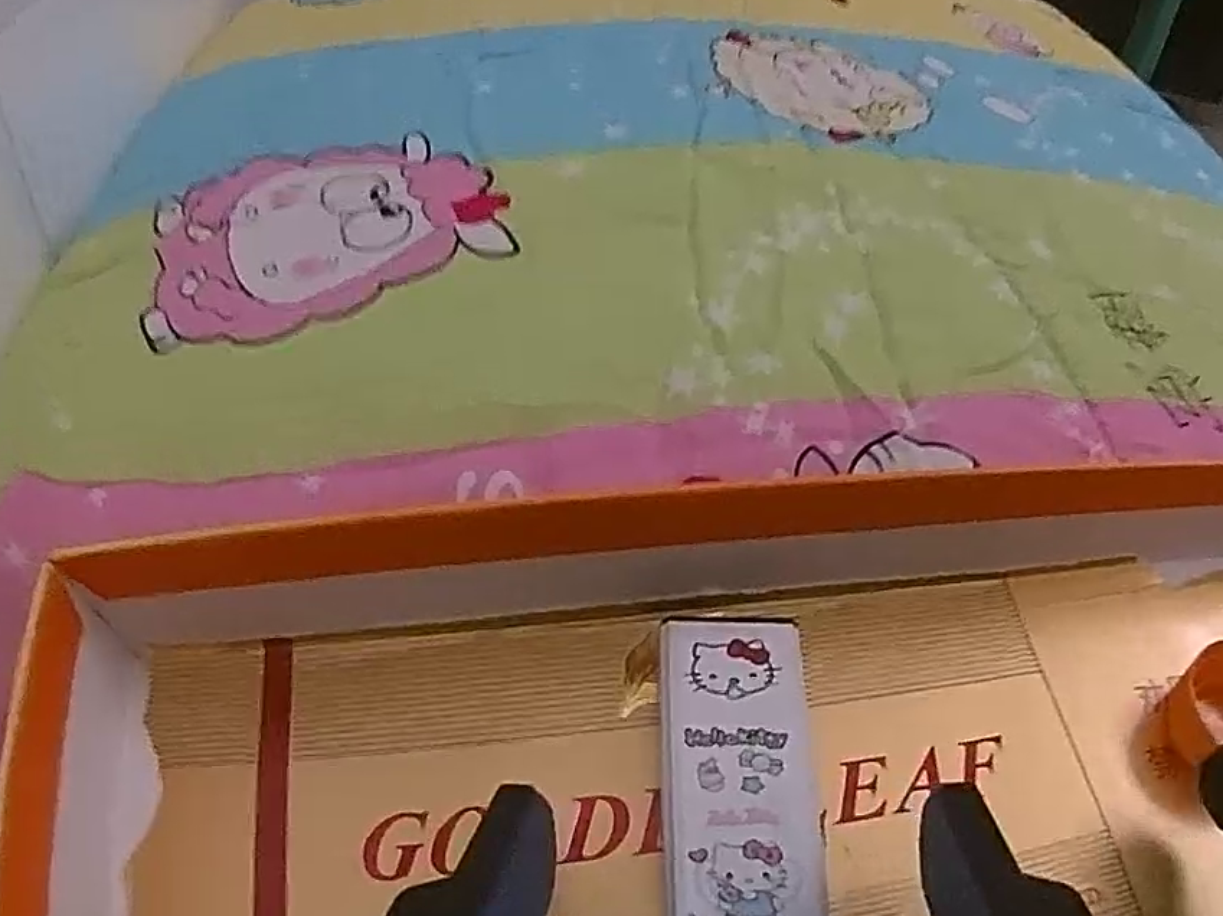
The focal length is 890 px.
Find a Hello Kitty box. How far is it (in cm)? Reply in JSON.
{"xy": [749, 843], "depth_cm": 13.1}
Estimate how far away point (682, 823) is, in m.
0.131
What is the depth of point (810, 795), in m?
0.137
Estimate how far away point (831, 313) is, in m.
0.229
